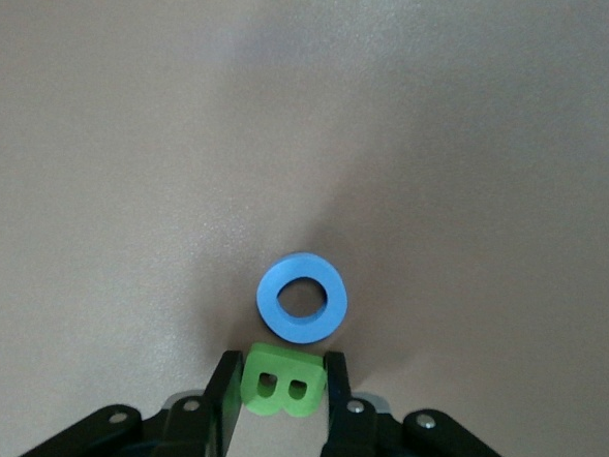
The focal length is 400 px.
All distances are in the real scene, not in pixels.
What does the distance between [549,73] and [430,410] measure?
0.120 meters

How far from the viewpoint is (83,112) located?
147mm

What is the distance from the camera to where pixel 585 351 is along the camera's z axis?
5.91 inches

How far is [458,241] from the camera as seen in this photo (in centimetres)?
14.7

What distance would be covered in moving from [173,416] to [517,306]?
12.5 cm

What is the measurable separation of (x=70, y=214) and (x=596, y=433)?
0.220m

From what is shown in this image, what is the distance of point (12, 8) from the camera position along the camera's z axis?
0.144 metres

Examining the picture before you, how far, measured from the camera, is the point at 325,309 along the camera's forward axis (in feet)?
0.471

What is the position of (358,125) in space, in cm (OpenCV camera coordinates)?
(1.9, -3.7, 14.4)

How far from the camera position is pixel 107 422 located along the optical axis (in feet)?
0.346

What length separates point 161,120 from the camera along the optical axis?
0.480ft

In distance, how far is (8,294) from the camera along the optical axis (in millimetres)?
156

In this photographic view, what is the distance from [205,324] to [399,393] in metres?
0.080

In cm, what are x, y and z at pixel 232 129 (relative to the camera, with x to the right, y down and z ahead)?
(-2.6, -3.6, 14.6)

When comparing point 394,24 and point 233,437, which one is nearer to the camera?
point 394,24

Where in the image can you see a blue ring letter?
(302, 298)
